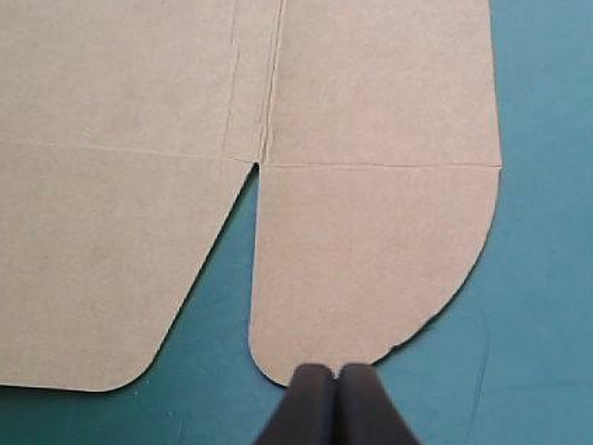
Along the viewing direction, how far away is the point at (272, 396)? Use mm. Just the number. 239
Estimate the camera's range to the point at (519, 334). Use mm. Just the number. 242
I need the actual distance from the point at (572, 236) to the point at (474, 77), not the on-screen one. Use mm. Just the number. 85
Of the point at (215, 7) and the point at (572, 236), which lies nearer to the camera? point at (572, 236)
